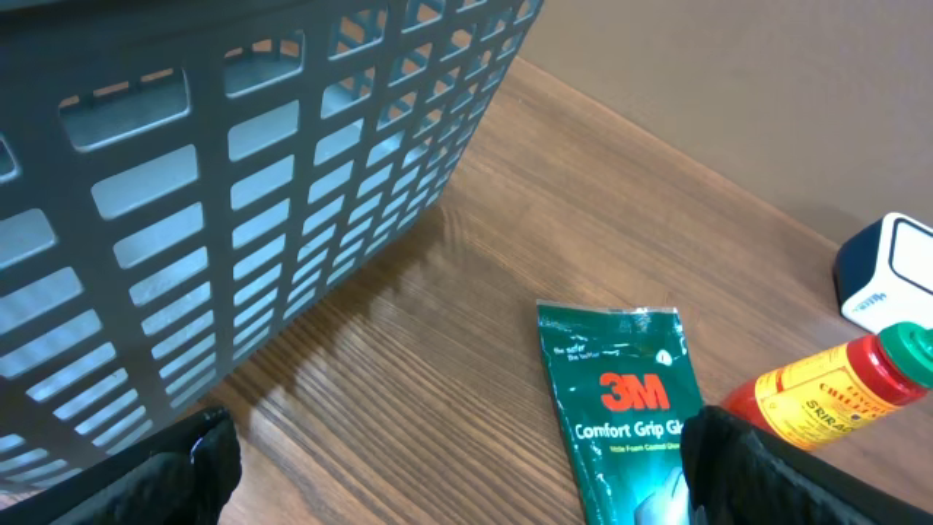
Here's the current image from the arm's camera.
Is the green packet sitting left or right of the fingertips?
Right
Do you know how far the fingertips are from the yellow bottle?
~13.3 inches
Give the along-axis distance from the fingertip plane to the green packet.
~7.5 inches
